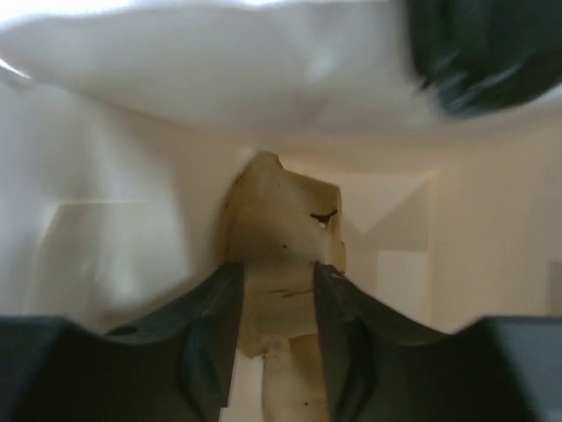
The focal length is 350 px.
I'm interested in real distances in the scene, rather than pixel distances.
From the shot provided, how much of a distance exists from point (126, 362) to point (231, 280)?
0.074 meters

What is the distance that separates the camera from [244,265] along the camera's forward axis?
139 mm

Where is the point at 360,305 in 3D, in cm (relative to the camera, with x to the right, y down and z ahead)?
(2.2, 2.5, 9.2)

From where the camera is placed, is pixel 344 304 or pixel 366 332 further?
pixel 344 304

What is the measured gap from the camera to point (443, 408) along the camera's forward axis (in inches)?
1.58

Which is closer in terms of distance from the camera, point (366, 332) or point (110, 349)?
point (110, 349)

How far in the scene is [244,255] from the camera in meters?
0.140

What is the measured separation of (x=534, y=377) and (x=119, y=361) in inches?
1.73

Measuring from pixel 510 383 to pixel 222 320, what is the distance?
0.259 ft

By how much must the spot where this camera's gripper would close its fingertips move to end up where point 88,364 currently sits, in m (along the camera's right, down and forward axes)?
(-0.018, -0.002, -0.112)

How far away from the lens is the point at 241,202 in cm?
14.1

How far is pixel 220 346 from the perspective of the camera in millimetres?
95

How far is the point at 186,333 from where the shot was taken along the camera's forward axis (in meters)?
0.070

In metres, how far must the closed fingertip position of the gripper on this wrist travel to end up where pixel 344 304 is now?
0.061

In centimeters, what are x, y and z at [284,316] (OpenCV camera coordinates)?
(0.2, 4.4, 14.1)

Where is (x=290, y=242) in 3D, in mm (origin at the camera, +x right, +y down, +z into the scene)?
(4, 13, 138)

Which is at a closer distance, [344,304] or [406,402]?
[406,402]

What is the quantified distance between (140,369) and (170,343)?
1.3 cm

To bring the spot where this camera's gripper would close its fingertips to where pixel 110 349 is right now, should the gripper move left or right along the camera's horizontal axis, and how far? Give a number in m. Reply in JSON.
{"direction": "left", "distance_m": 0.017}

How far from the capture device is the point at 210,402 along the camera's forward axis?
82 millimetres

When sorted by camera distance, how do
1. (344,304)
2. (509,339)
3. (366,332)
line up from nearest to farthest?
(509,339), (366,332), (344,304)

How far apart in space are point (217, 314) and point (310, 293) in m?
0.058

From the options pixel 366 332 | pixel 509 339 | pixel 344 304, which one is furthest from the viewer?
pixel 344 304

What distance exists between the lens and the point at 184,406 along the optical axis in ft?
0.206

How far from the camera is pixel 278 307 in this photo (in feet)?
0.459
